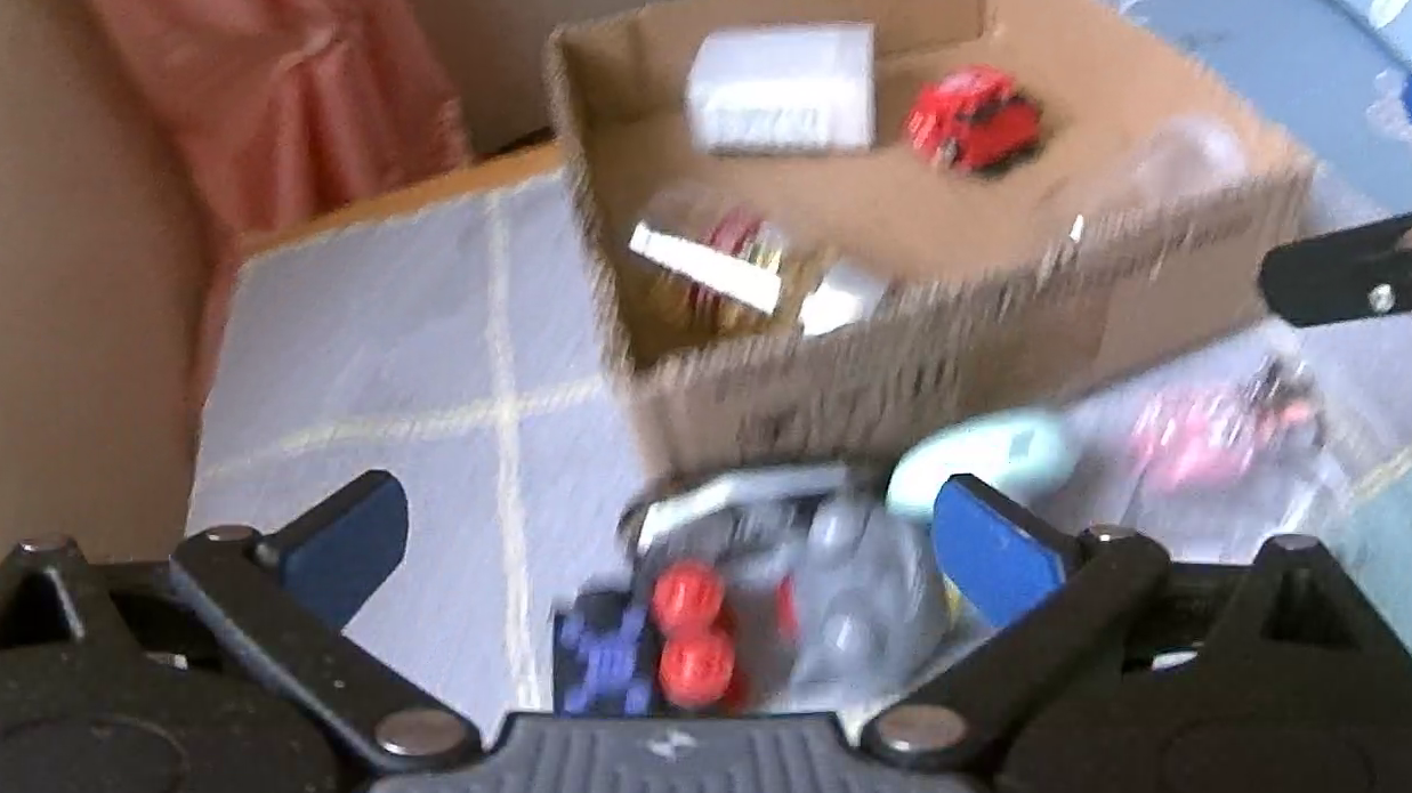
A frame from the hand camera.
is the white container at (797,88) over 10cm wide No
Could you estimate how far the white container at (797,88) is from the camera in centimeters? A rough figure will do. Just the number. 37
What distance is the red toy car from the camera at in centimeters? A rough figure will do. Just the number. 33
